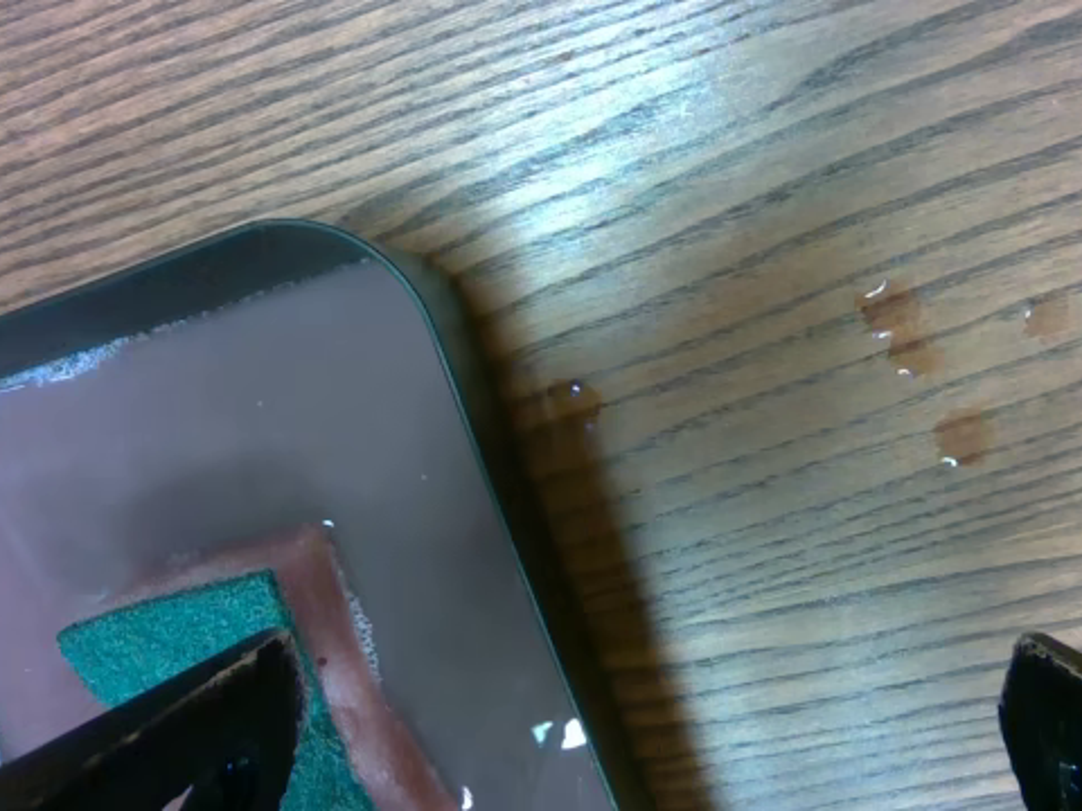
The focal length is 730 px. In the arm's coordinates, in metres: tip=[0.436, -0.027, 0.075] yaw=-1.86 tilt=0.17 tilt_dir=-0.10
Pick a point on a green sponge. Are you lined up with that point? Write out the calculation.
Green sponge: at (127, 649)
Where the gripper would land: (661, 463)
Gap right in the image ≈ -0.123 m
Gap up in the image ≈ -0.041 m
Image right, in the arm's axes = (cos(yaw), sin(yaw)) = (cos(-1.86), sin(-1.86)) = (-0.285, -0.958)
Image up, in the arm's axes = (-sin(yaw), cos(yaw)) = (0.958, -0.285)
Move = gap right * image right + gap up * image up = -0.123 * (-0.285, -0.958) + (-0.041) * (0.958, -0.285) = (-0.004, 0.130) m
Goal = tip + move = (0.436, -0.027) + (-0.004, 0.130) = (0.432, 0.103) m
Distance to move = sqrt((-0.004)^2 + 0.130^2) = 0.130 m
Lined up (within 0.02 m)? 0.130 >= 0.02, so no
